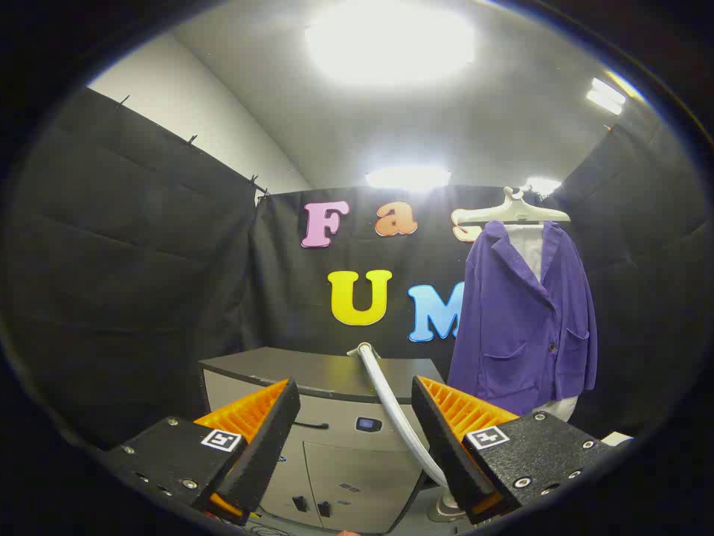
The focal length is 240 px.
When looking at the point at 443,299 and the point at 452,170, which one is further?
the point at 452,170

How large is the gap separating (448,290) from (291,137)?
2.106 m

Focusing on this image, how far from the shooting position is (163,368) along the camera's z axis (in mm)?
636

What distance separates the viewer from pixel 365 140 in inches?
87.33

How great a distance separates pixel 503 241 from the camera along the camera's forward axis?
55.7 cm

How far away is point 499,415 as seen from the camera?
0.259 ft

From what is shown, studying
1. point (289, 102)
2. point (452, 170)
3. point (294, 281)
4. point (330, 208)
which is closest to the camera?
point (294, 281)

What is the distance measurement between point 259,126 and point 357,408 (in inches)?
88.41

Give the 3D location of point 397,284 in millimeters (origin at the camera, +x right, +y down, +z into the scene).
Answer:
(197, 88, 1170)

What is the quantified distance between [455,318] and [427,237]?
504mm

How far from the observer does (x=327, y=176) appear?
2902 millimetres

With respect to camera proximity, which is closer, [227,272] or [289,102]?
[227,272]

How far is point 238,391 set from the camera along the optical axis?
1.286 ft

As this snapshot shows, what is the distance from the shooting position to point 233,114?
48.15 inches

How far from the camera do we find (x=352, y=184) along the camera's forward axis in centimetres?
317.6

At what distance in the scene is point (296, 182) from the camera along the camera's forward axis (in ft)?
8.198

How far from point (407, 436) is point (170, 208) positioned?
1117 mm

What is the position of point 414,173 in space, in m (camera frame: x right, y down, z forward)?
(0.756, -1.429, 2.917)

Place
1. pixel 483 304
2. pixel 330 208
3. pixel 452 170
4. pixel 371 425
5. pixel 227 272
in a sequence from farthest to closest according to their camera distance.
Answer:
pixel 452 170, pixel 330 208, pixel 227 272, pixel 483 304, pixel 371 425

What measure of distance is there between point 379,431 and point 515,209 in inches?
29.63

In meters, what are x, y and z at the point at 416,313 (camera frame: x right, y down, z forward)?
(0.283, 0.246, 1.108)

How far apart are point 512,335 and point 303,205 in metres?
1.241
